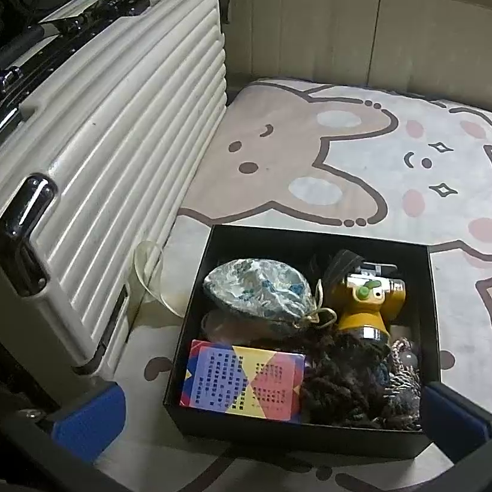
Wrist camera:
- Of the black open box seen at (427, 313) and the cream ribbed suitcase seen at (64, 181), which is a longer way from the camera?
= black open box
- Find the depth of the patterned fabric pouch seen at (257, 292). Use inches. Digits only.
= 14.0
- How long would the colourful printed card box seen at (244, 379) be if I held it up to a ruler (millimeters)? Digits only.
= 86
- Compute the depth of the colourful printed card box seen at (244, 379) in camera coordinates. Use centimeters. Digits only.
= 32.8
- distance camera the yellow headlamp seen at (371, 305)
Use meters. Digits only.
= 0.363
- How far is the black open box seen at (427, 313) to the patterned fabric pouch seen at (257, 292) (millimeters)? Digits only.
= 142
